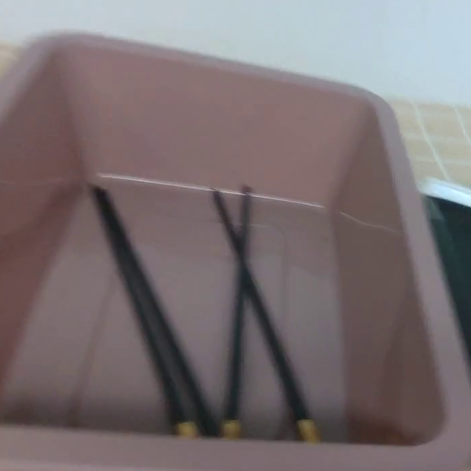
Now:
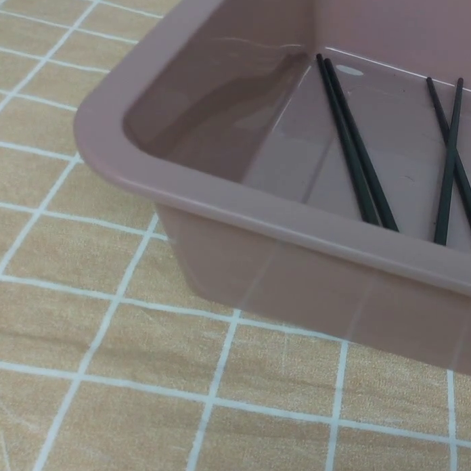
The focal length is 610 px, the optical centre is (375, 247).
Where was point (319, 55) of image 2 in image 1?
[94, 187]
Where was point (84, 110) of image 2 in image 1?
out of view
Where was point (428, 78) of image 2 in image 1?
[214, 191]
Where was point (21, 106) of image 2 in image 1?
out of view
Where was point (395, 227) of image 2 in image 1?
[188, 369]
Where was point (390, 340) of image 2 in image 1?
out of view
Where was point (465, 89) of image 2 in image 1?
[254, 196]
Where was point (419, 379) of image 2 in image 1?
out of view
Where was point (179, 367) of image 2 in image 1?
out of view
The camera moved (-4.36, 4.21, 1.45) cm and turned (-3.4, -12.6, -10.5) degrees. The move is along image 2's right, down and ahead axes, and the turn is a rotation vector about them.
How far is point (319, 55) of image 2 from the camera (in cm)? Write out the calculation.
Same point in image 1: (94, 187)
Lens distortion: small
With the camera's turn undone = (94, 187) rotated by (3.4, 12.6, 10.5) degrees = (259, 120)
Shift in y = 120 − 55 = 65 px
Pixels from centre = 120 − 247 = -127 px
Depth = (focal length × move down − pixels from centre × move ahead) / shift = (610 × 4.21 − (-127) × 1.45) / 65 = (2568.1 − (-184.15)) / 65 = 2752.25 / 65 = 42.3 cm
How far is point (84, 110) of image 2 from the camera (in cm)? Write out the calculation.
Same point in image 1: out of view, so can't triangulate
Estimated depth ≈ 18.9 cm
